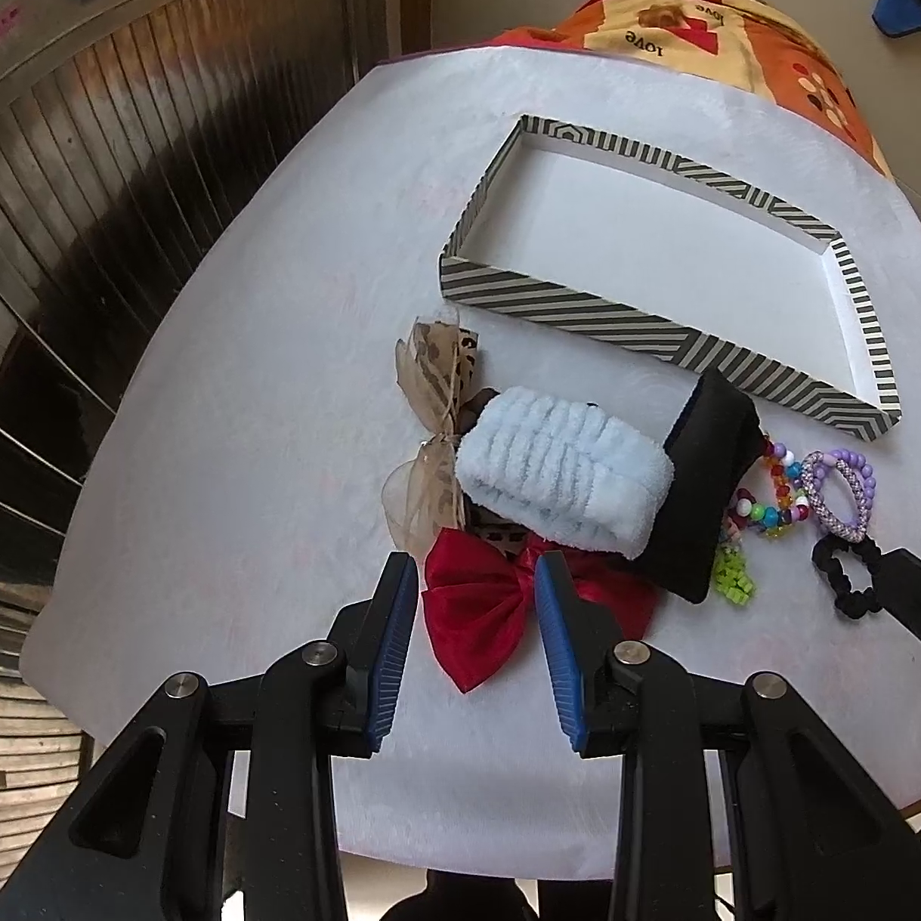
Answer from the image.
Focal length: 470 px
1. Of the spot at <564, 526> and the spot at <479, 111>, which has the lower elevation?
The spot at <479, 111>
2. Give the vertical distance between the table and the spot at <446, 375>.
Around 29 millimeters
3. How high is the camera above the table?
Around 214 millimeters
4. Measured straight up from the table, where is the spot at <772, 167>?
Around 22 millimeters
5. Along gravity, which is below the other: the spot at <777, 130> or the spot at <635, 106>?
The spot at <635, 106>
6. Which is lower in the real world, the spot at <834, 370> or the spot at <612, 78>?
The spot at <834, 370>
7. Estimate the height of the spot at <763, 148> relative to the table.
Around 33 millimeters
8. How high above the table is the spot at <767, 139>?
Around 42 millimeters
